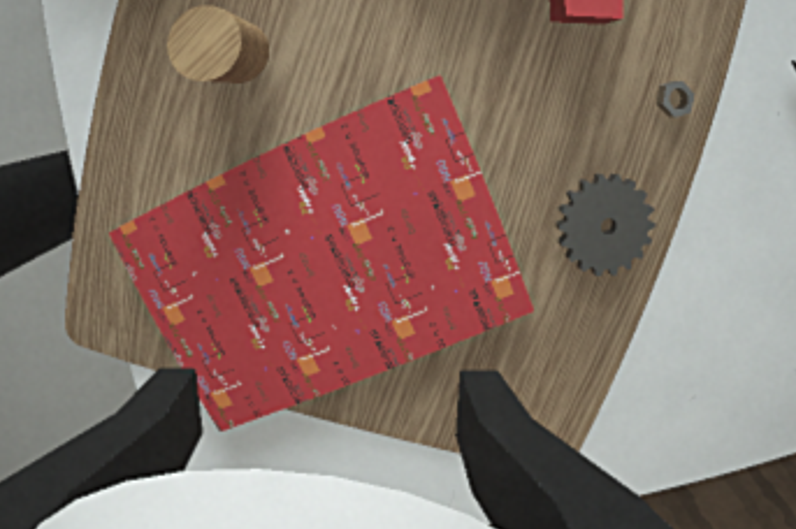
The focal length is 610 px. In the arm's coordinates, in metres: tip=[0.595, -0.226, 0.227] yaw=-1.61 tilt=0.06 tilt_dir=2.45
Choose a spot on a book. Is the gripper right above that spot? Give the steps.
Book: pixel (328, 258)
Spot straight below the gripper: (358, 249)
Gap right in the image ≈ -0.014 m
Gap up in the image ≈ -0.005 m
Image right, in the arm's axes = (cos(yaw), sin(yaw)) = (cos(-1.61), sin(-1.61)) = (-0.039, -0.999)
Image up, in the arm's axes = (-sin(yaw), cos(yaw)) = (0.999, -0.039)
Move = gap right × image right + gap up × image up = -0.014 × (-0.039, -0.999) + (-0.005) × (0.999, -0.039) = (-0.004, 0.014) m
Goal = tip + move = (0.595, -0.226) + (-0.004, 0.014) = (0.591, -0.212) m
Length of the move = √((-0.004)² + 0.014²) = 0.015 m
Lined up (within 0.02 m)? 0.015 < 0.02, so yes
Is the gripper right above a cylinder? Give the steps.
Cylinder: pixel (216, 47)
Spot straight below the gripper: (358, 249)
Gap right in the image ≈ -0.052 m
Gap up in the image ≈ 0.089 m
Image right, in the arm's axes = (cos(yaw), sin(yaw)) = (cos(-1.61), sin(-1.61)) = (-0.039, -0.999)
Image up, in the arm's axes = (-sin(yaw), cos(yaw)) = (0.999, -0.039)
Move = gap right × image right + gap up × image up = -0.052 × (-0.039, -0.999) + 0.089 × (0.999, -0.039) = (0.091, 0.048) m
Goal = tip + move = (0.595, -0.226) + (0.091, 0.048) = (0.686, -0.178) m
Length of the move = √(0.091² + 0.048²) = 0.103 m
Lined up (within 0.02 m)? 0.103 ≥ 0.02, so no
